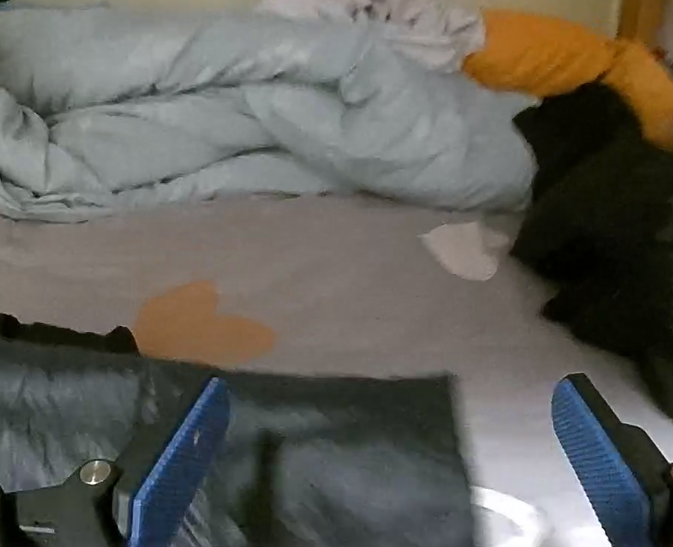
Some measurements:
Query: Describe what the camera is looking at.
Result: The camera looks across a bed with a greyish sheet that has heart shapes on it. A rumpled pale blue-grey duvet lies across the back, with something orange and soft behind it and a black cloth item on the right. Two blue-padded gripper fingers reach in from the bottom, near a dark, shiny piece of material.
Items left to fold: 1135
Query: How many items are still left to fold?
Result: There are 1135 items left to fold.
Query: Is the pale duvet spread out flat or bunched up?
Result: It is bunched up in loose, rumpled folds.
Query: How far from the camera would you say the surface at [433, 301] is (m)? A rough figure will do.
Result: The range from the camera to the surface at [433, 301] is 0.44 meters.
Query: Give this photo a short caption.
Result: Robot gripper over an unmade bed
